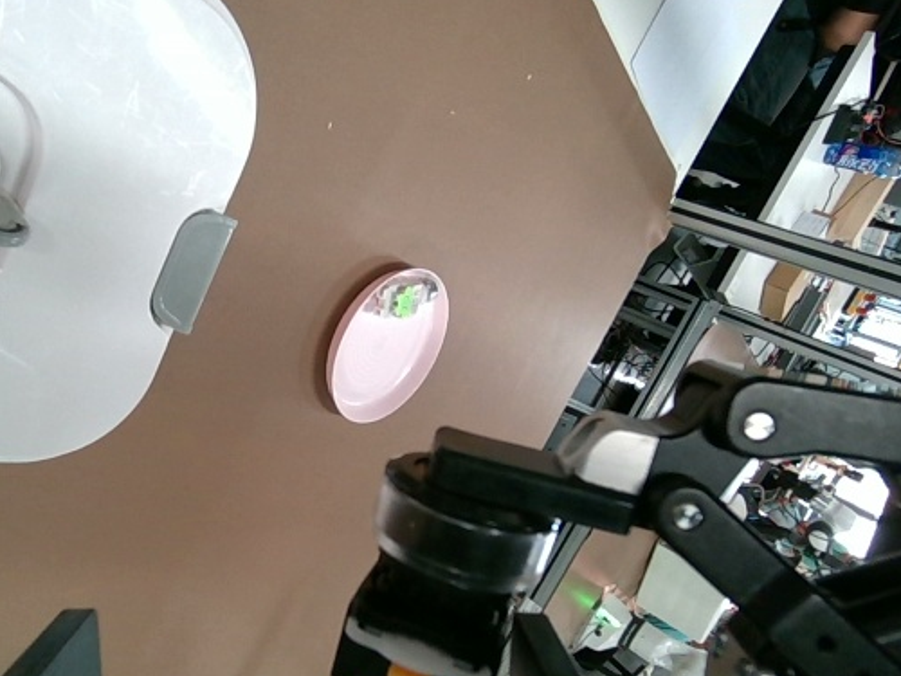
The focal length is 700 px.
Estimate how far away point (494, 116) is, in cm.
73.4
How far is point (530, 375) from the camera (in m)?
1.10
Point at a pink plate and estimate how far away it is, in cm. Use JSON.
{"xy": [388, 338], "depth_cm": 76.3}
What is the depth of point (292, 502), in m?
0.79
